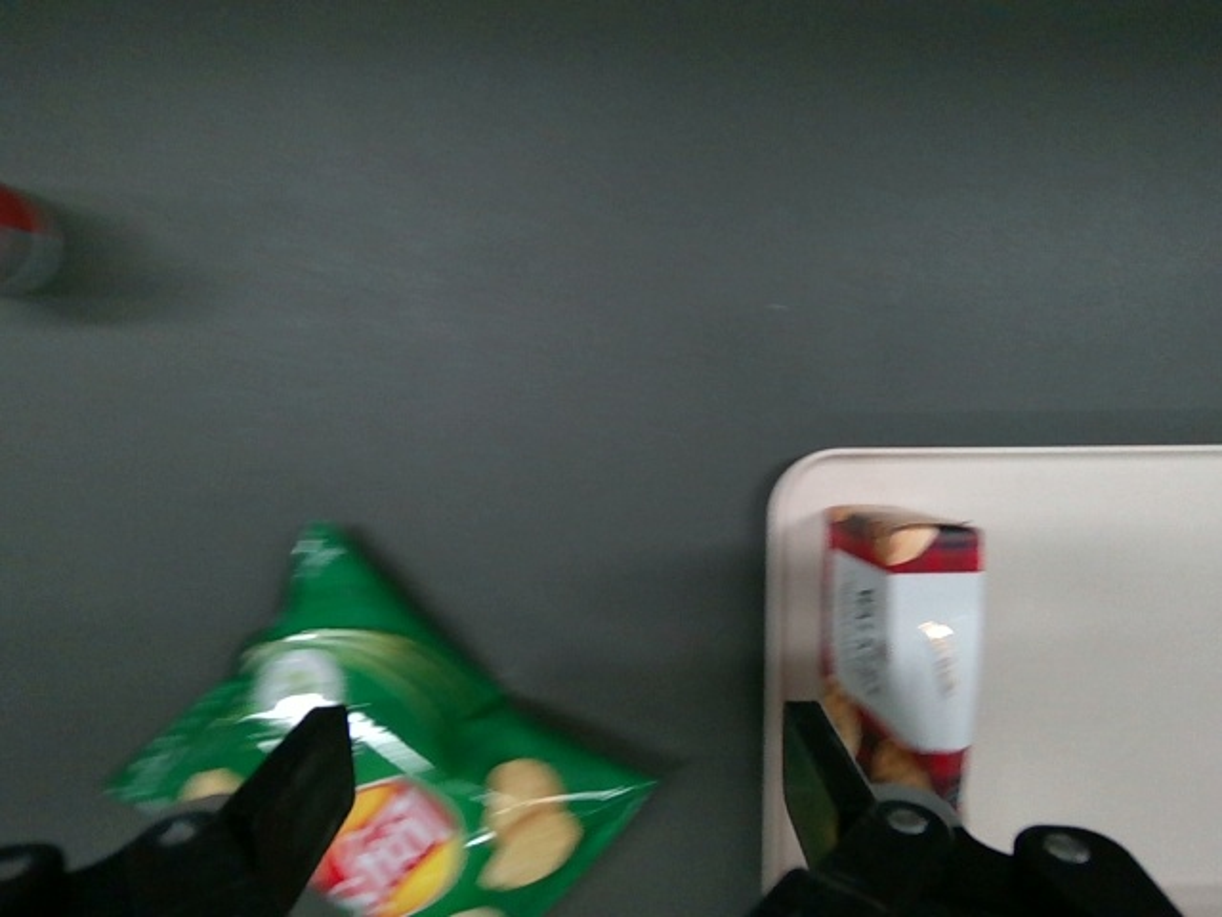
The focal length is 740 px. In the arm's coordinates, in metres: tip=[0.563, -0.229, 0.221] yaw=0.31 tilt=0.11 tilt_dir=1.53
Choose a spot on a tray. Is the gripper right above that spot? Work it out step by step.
Tray: pixel (1106, 631)
Going straight down, the gripper lands at: (573, 546)
Offset right in the picture ≈ 0.285 m
Offset up in the picture ≈ -0.052 m
Picture right, in the arm's axes = (cos(yaw), sin(yaw)) = (cos(0.31), sin(0.31)) = (0.952, 0.305)
Picture up, in the arm's axes = (-sin(yaw), cos(yaw)) = (-0.305, 0.952)
Move = offset right × picture right + offset up × picture up = 0.285 × (0.952, 0.305) + (-0.052) × (-0.305, 0.952) = (0.287, 0.037) m
Target = tip + move = (0.563, -0.229) + (0.287, 0.037) = (0.850, -0.192) m
Length of the move = √(0.287² + 0.037²) = 0.289 m
Lined up (within 0.02 m)? 0.289 ≥ 0.02, so no
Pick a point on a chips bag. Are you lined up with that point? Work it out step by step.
Chips bag: pixel (380, 765)
Going straight down, the gripper lands at: (573, 546)
Offset right in the picture ≈ -0.082 m
Offset up in the picture ≈ -0.080 m
Picture right, in the arm's axes = (cos(yaw), sin(yaw)) = (cos(0.31), sin(0.31)) = (0.952, 0.305)
Picture up, in the arm's axes = (-sin(yaw), cos(yaw)) = (-0.305, 0.952)
Move = offset right × picture right + offset up × picture up = -0.082 × (0.952, 0.305) + (-0.080) × (-0.305, 0.952) = (-0.054, -0.101) m
Target = tip + move = (0.563, -0.229) + (-0.054, -0.101) = (0.509, -0.330) m
Length of the move = √((-0.054)² + (-0.101)²) = 0.115 m
Lined up (within 0.02 m)? 0.115 ≥ 0.02, so no
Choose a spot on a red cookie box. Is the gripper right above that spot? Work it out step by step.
Red cookie box: pixel (905, 640)
Going straight down, the gripper lands at: (573, 546)
Offset right in the picture ≈ 0.133 m
Offset up in the picture ≈ -0.026 m
Picture right, in the arm's axes = (cos(yaw), sin(yaw)) = (cos(0.31), sin(0.31)) = (0.952, 0.305)
Picture up, in the arm's axes = (-sin(yaw), cos(yaw)) = (-0.305, 0.952)
Move = offset right × picture right + offset up × picture up = 0.133 × (0.952, 0.305) + (-0.026) × (-0.305, 0.952) = (0.135, 0.016) m
Target = tip + move = (0.563, -0.229) + (0.135, 0.016) = (0.698, -0.213) m
Length of the move = √(0.135² + 0.016²) = 0.136 m
Lined up (within 0.02 m)? 0.136 ≥ 0.02, so no
